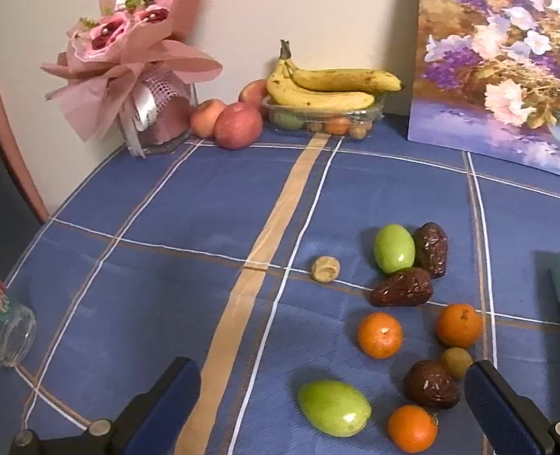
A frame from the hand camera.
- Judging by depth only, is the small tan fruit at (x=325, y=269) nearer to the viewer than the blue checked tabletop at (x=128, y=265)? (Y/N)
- Y
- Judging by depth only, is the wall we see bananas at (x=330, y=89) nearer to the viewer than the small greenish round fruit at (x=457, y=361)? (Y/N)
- N
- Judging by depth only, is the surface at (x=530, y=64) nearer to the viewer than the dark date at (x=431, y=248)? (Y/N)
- N
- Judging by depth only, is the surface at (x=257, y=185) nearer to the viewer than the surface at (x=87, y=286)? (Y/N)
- N
